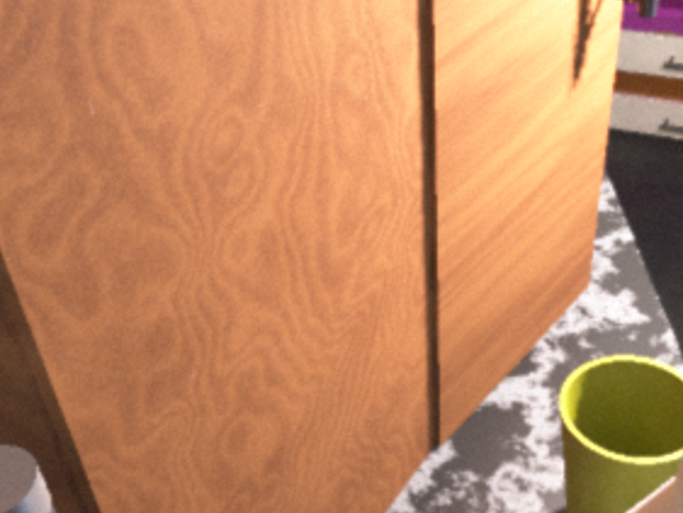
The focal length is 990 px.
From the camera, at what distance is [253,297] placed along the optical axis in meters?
0.436

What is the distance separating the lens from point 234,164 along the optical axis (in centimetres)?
39.5

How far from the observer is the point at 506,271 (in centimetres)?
66.9

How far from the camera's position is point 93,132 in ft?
1.063

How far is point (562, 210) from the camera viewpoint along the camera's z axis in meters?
0.708

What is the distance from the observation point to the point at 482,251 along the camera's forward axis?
62.8 centimetres

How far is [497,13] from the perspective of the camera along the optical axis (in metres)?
0.537

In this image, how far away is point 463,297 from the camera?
630 millimetres
